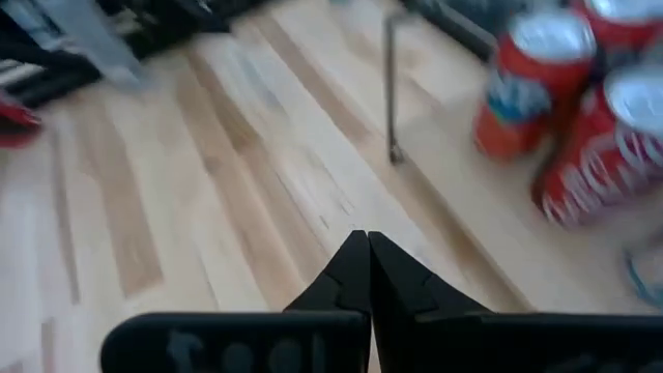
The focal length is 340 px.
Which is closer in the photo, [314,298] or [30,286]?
[314,298]

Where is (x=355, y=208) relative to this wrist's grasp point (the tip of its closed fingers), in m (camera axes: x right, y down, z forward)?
(0.011, 0.004, 0.260)

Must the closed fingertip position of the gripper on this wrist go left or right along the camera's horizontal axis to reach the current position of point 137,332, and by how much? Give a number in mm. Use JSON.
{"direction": "left", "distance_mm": 31}

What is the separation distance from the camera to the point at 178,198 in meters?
0.416

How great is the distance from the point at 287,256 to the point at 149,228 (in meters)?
0.179

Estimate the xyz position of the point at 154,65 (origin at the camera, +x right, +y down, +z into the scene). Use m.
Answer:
(-0.304, -0.205, 0.561)

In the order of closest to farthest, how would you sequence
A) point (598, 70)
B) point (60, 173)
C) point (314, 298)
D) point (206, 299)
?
1. point (314, 298)
2. point (598, 70)
3. point (206, 299)
4. point (60, 173)

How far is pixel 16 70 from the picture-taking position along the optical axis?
0.589m

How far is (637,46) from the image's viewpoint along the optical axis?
22.5 centimetres

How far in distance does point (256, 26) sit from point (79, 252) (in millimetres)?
430

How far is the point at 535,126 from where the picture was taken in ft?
0.880

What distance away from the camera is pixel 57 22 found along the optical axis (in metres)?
0.430

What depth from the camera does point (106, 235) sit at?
40.3 cm

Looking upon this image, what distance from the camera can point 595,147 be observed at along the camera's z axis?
213mm

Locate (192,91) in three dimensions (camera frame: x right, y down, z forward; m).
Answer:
(-0.220, -0.147, 0.513)

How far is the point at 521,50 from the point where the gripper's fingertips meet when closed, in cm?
20.4

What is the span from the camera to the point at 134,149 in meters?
0.470

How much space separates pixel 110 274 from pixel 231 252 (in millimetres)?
143

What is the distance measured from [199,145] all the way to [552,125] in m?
0.405

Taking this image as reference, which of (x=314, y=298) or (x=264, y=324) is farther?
(x=314, y=298)

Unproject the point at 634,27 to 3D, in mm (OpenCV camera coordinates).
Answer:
(195, -105, 219)

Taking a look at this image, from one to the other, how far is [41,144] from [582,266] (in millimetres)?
690

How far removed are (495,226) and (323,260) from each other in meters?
0.165

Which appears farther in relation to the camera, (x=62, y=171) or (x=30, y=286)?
(x=62, y=171)

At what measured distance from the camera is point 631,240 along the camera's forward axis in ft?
0.834

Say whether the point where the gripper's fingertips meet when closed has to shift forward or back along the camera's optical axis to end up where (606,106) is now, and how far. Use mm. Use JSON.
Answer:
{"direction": "forward", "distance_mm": 89}

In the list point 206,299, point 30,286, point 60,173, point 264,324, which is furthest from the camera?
point 60,173
